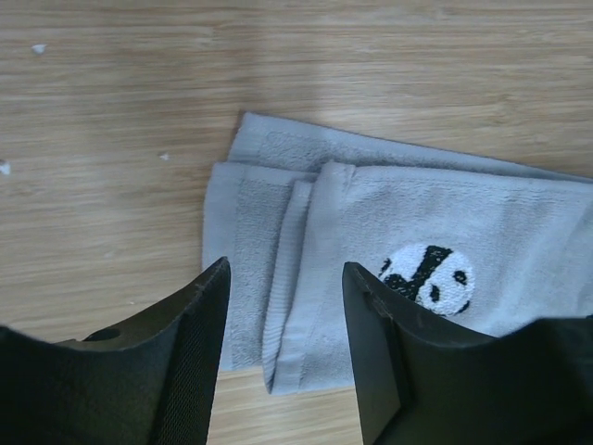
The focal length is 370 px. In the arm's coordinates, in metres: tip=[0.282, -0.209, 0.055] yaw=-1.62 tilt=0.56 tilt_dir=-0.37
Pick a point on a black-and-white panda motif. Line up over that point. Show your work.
Black-and-white panda motif: pixel (433, 275)
Spot straight below the gripper: (274, 234)
Gap right in the picture ≈ 0.085 m
Gap up in the picture ≈ -0.026 m
Picture right, in the arm's axes = (cos(yaw), sin(yaw)) = (cos(-1.62), sin(-1.62)) = (-0.049, -0.999)
Picture up, in the arm's axes = (-sin(yaw), cos(yaw)) = (0.999, -0.049)
Move = gap right × picture right + gap up × picture up = 0.085 × (-0.049, -0.999) + (-0.026) × (0.999, -0.049) = (-0.030, -0.084) m
Target = tip + move = (0.282, -0.209) + (-0.030, -0.084) = (0.252, -0.293) m
Length of the move = √((-0.030)² + (-0.084)²) = 0.089 m
Lined up before moving (within 0.02 m)? 0.089 ≥ 0.02, so no
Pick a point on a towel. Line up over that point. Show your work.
Towel: pixel (491, 250)
Spot straight below the gripper: (274, 234)
Gap right in the picture ≈ 0.124 m
Gap up in the picture ≈ -0.015 m
Picture right, in the arm's axes = (cos(yaw), sin(yaw)) = (cos(-1.62), sin(-1.62)) = (-0.049, -0.999)
Picture up, in the arm's axes = (-sin(yaw), cos(yaw)) = (0.999, -0.049)
Move = gap right × picture right + gap up × picture up = 0.124 × (-0.049, -0.999) + (-0.015) × (0.999, -0.049) = (-0.021, -0.123) m
Target = tip + move = (0.282, -0.209) + (-0.021, -0.123) = (0.261, -0.332) m
Length of the move = √((-0.021)² + (-0.123)²) = 0.125 m
Lined up before moving (within 0.02 m)? 0.125 ≥ 0.02, so no
